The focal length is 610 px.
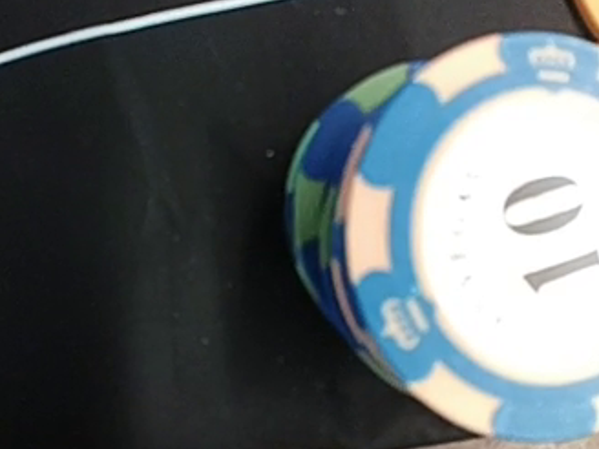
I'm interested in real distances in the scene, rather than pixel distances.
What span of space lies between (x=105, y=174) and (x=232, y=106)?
0.023 metres

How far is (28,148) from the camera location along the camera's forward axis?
0.306ft

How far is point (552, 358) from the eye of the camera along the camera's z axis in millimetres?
54

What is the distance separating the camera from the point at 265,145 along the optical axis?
0.311ft

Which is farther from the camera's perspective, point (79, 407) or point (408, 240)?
point (79, 407)

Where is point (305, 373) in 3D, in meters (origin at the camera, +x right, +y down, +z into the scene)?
(0.001, 0.023, 0.092)

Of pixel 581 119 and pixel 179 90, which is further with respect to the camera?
pixel 179 90

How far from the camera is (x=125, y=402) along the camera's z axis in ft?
0.294

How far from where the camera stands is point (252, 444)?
90mm

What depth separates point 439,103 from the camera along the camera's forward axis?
0.055 meters

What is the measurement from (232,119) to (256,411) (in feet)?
0.149

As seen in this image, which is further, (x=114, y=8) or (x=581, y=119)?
(x=114, y=8)

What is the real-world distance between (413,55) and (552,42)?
4.1 centimetres

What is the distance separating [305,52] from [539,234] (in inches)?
2.13

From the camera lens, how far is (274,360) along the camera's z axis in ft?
0.301

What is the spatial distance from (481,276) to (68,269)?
6.5 centimetres

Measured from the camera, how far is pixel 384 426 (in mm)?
91

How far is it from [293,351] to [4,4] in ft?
0.256

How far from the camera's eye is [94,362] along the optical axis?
0.296ft

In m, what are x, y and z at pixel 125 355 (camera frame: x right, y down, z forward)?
(-0.027, 0.020, 0.091)

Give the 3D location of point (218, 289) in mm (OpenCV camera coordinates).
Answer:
(-12, 10, 93)
